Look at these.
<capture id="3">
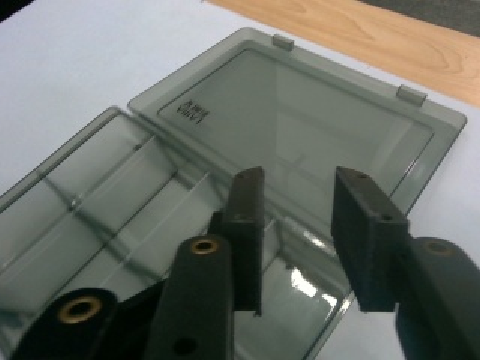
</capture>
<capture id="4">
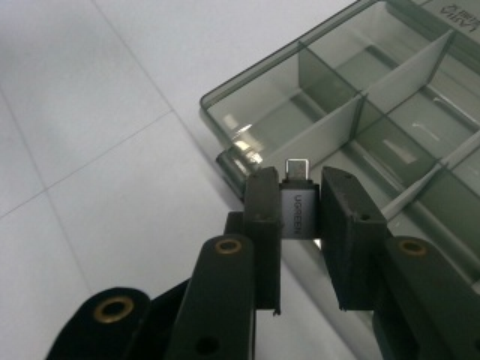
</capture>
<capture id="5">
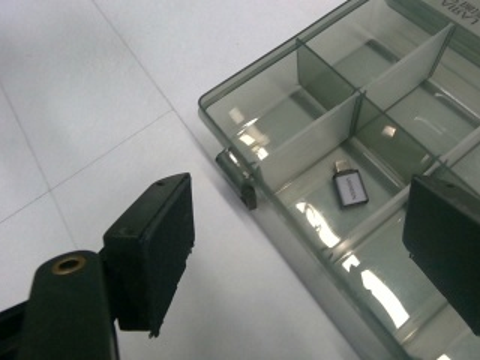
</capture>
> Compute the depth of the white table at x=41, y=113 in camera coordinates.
The camera is 241 mm from the white table at x=41, y=113.
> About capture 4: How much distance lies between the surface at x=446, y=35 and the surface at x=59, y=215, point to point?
Around 235 mm, point to point.
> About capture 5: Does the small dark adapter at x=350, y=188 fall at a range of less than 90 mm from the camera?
no
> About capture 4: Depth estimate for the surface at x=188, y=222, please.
Roughly 185 mm from the viewpoint.
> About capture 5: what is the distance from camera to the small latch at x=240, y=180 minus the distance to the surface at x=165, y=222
By about 74 mm.
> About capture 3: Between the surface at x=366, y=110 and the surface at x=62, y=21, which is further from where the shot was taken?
I'd go with the surface at x=62, y=21.
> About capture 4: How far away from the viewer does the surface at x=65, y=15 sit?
Close to 278 mm.
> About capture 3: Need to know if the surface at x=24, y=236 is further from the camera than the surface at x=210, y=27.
no
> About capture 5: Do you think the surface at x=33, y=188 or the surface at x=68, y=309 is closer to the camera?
The closer one is the surface at x=68, y=309.
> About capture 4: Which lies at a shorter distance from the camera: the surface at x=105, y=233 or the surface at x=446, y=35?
Going with the surface at x=446, y=35.
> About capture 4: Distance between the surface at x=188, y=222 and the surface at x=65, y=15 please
approx 215 mm
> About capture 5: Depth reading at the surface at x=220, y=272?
About 172 mm.
